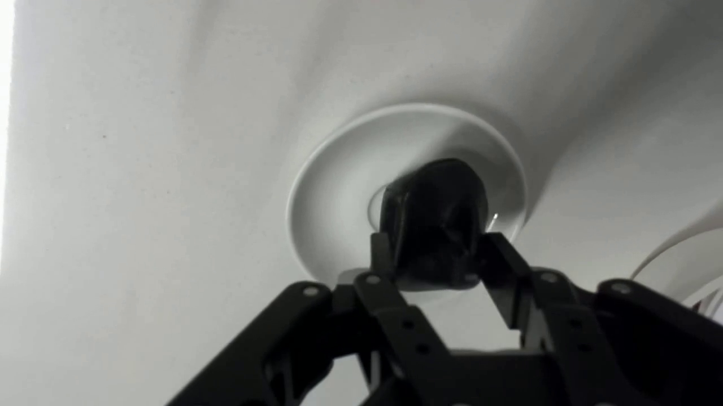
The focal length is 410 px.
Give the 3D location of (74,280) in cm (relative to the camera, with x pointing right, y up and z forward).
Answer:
(-16.2, -4.3, 23.3)

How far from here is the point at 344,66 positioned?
18.4cm

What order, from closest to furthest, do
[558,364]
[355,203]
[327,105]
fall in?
[558,364], [327,105], [355,203]

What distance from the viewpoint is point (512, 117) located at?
0.204 meters

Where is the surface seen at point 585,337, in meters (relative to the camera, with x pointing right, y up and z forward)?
(0.049, -0.029, 0.092)

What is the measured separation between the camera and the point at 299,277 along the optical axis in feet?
0.811

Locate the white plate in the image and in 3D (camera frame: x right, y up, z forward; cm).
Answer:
[325,203], at (-2.0, 0.1, 21.0)

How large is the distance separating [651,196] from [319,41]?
8.13 inches

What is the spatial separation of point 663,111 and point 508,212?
92 mm

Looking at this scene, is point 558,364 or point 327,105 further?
point 327,105

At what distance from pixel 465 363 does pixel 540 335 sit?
0.094ft

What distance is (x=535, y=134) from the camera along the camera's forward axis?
0.691ft

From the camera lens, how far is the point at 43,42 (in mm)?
167

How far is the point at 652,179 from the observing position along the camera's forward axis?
0.767ft

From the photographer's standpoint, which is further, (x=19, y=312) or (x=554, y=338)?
(x=19, y=312)

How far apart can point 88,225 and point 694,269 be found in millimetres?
328

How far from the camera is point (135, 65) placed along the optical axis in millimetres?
175

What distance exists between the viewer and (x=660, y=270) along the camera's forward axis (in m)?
0.251
